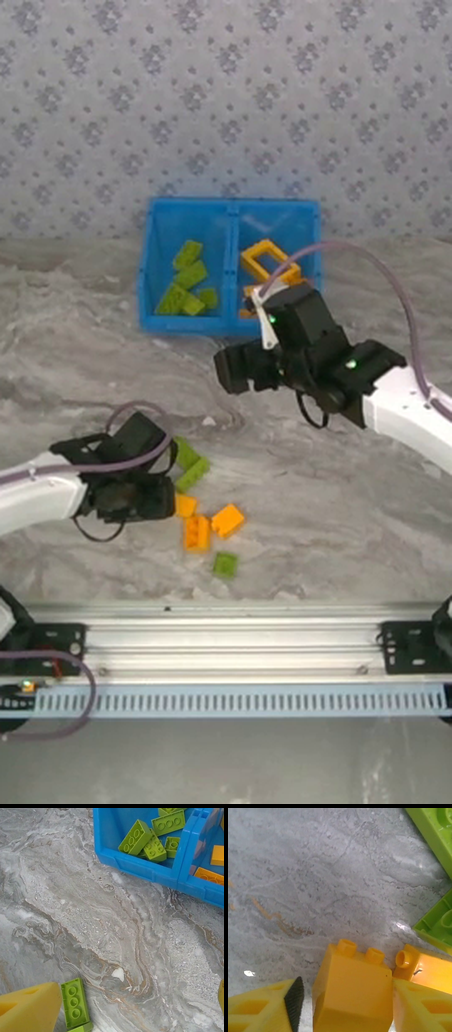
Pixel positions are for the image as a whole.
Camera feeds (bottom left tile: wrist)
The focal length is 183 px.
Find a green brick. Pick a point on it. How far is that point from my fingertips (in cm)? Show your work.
Where the fingertips would meet: pixel (139, 989), depth ≈ 9.3 cm
Green brick: pixel (73, 1001), depth ≈ 27.1 cm
Forward = object depth − fingertip depth = 27.1 − 9.3 = 17.8 cm
Right of the fingertips ≈ -9.6 cm
Down from the fingertips ≈ 8.7 cm
Distance = √(forward² + right² + down²) = √(17.8² + (-9.6)² + 8.7²) = 22.0 cm
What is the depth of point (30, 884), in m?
0.38
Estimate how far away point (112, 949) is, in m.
0.30
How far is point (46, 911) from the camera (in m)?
0.35
